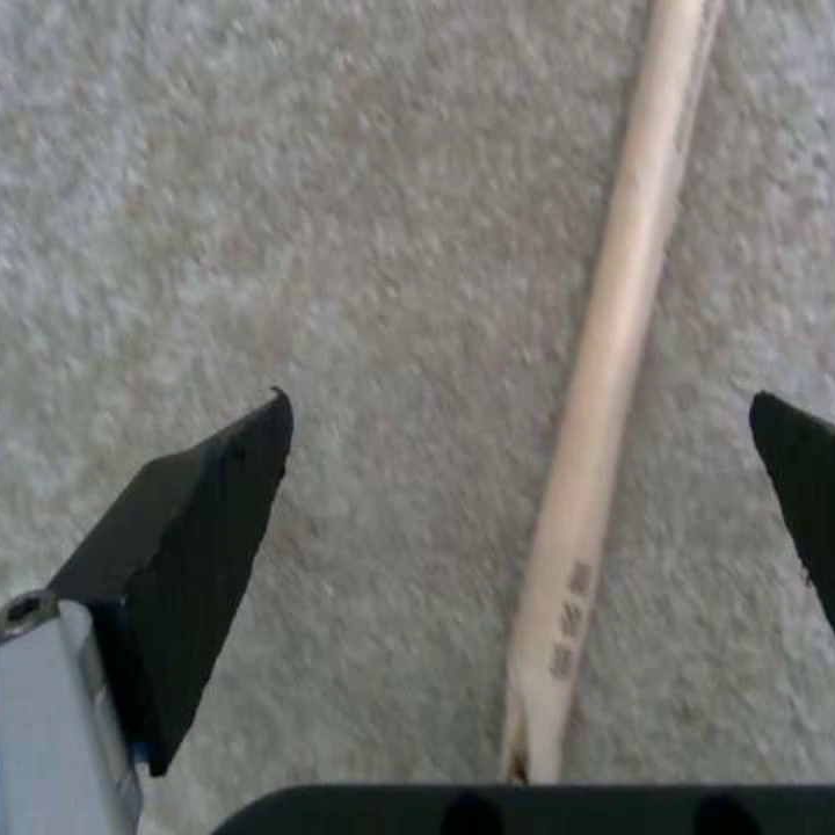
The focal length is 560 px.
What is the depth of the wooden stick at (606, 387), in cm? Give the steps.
Actual size ≈ 1.4 cm
Edges: (572, 381), (631, 393)
Size in pixels = √((631 - 572)² + (393 - 381)²) = 60 px
Depth = focal length · actual size / size in pixels = 560 · 1.4 / 60 = 13.1 cm
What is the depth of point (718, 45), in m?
0.145
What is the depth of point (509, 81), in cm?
14.6
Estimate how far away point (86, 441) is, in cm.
14.4
